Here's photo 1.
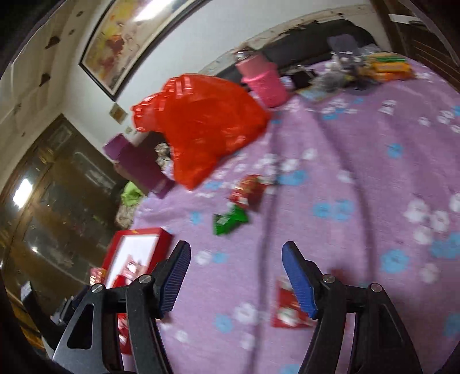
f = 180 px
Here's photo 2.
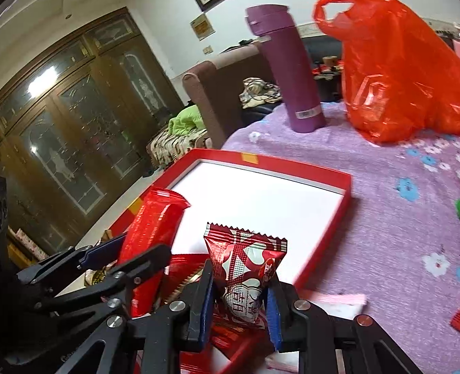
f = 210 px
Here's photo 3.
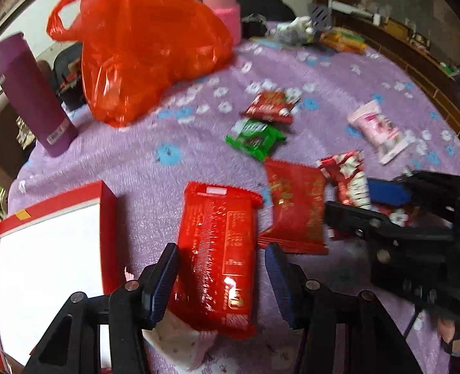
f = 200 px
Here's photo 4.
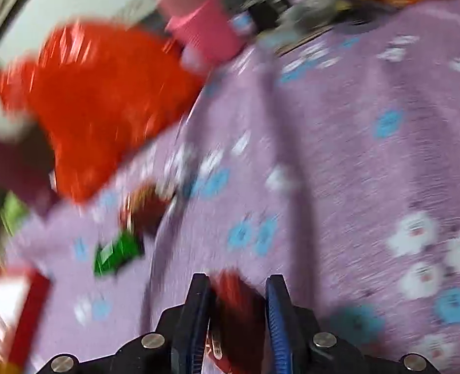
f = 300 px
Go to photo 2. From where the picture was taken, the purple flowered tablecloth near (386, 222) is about 150 mm away.
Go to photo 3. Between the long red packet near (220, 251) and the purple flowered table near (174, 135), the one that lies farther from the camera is the purple flowered table.
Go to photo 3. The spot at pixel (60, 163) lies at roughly 202 mm from the camera.
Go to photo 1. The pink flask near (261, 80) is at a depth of 342 mm.
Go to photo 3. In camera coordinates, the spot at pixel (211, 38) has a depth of 239 mm.
